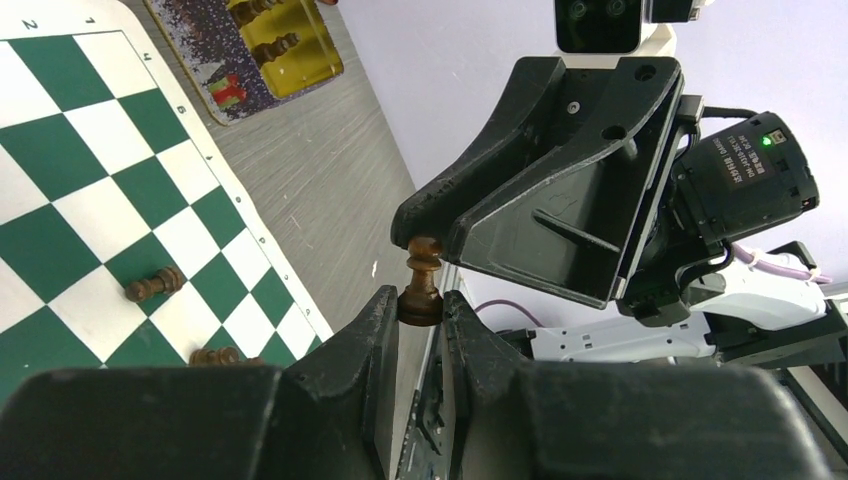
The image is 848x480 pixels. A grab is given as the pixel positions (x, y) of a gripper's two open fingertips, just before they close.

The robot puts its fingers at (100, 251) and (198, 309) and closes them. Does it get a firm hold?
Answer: Yes

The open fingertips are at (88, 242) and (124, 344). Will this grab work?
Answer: No

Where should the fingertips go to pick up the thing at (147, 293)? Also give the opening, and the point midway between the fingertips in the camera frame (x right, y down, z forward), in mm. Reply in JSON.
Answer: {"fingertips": [[138, 245], [165, 323]], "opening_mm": 47, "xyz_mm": [-154, 24, 243]}

